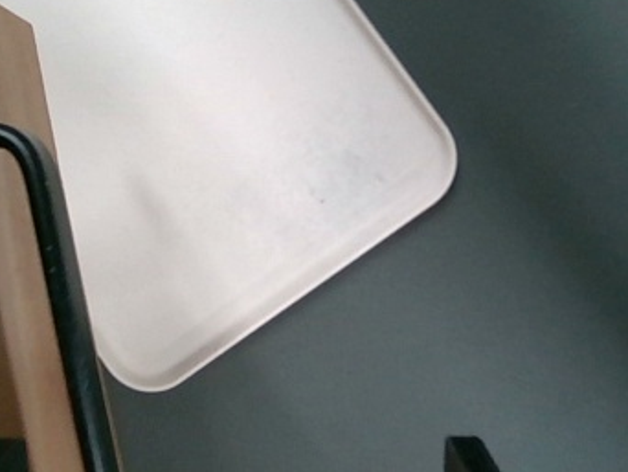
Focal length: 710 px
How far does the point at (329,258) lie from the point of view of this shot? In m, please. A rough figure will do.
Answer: Roughly 0.46 metres
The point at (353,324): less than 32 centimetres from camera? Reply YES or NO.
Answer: NO
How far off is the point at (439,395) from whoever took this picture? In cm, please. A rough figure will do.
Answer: Roughly 47 centimetres
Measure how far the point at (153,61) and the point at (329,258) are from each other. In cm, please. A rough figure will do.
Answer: Roughly 17 centimetres
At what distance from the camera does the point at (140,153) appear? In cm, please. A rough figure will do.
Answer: Roughly 46 centimetres
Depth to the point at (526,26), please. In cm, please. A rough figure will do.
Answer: Roughly 45 centimetres
